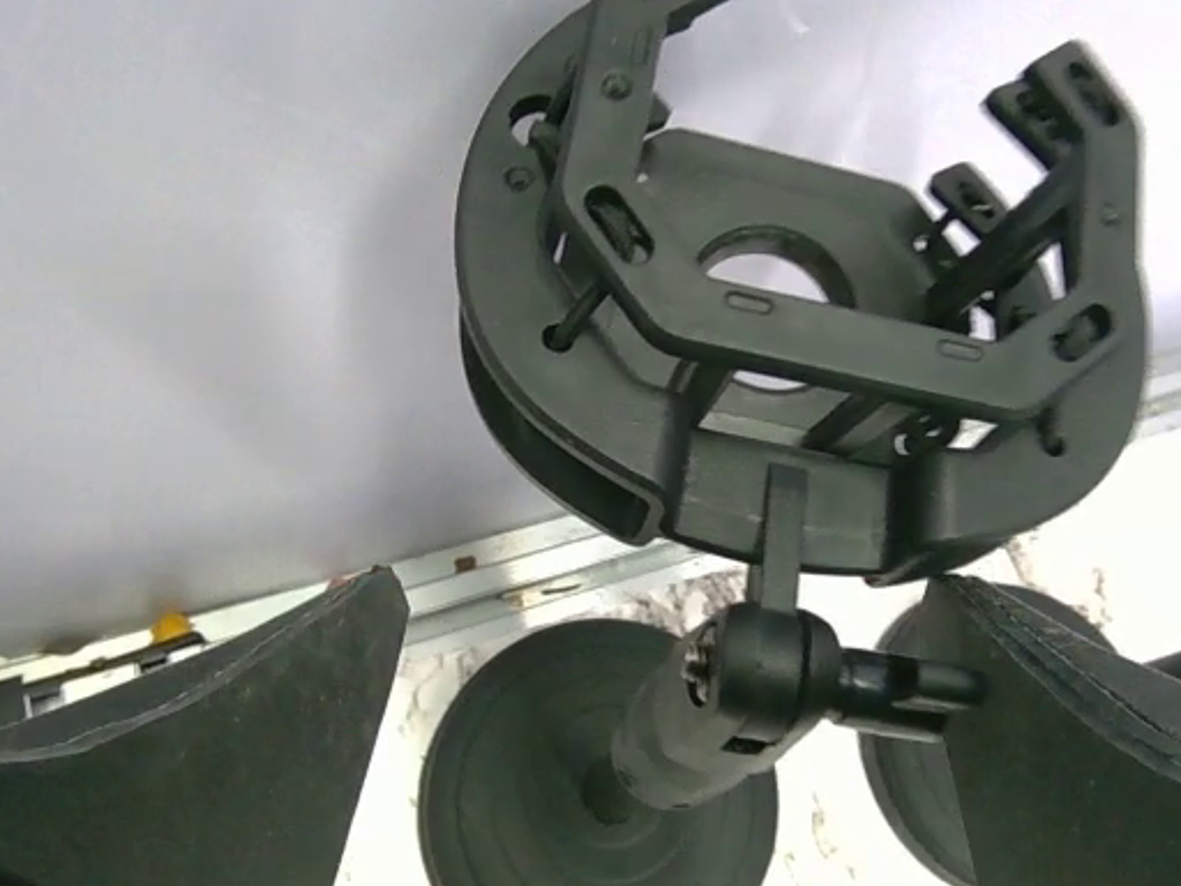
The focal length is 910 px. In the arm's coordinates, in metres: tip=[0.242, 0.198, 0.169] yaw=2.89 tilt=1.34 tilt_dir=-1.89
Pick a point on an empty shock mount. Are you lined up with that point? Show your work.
Empty shock mount: at (794, 363)
Where the gripper would land if it went straight down: (668, 600)
Gap right in the image ≈ 0.004 m
Gap up in the image ≈ 0.016 m
Image right, in the arm's axes = (cos(yaw), sin(yaw)) = (cos(2.89), sin(2.89)) = (-0.969, 0.249)
Image up, in the arm's axes = (-sin(yaw), cos(yaw)) = (-0.249, -0.969)
Move = gap right × image right + gap up × image up = 0.004 × (-0.969, 0.249) + 0.016 × (-0.249, -0.969) = (-0.008, -0.015) m
Goal = tip + move = (0.242, 0.198) + (-0.008, -0.015) = (0.234, 0.183) m
Distance to move = √((-0.008)² + (-0.015)²) = 0.017 m
Lined up (within 0.02 m)? 0.017 < 0.02, so yes
